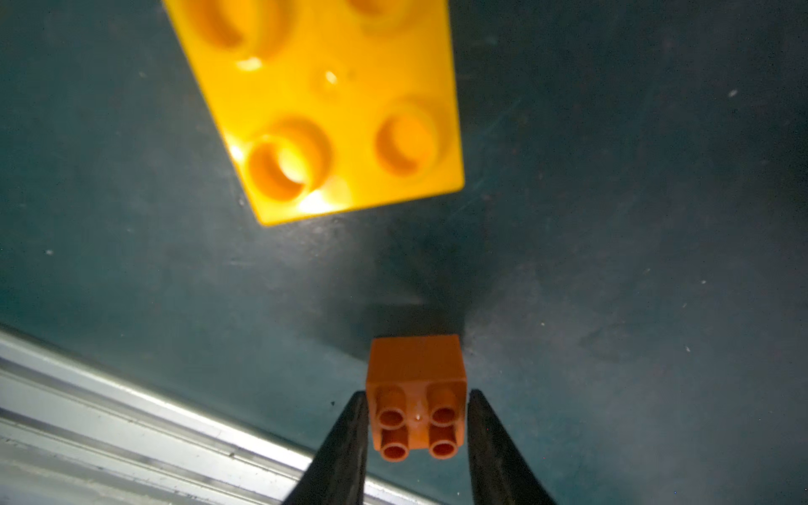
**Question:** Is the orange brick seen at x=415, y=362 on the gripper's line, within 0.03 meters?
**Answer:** Yep

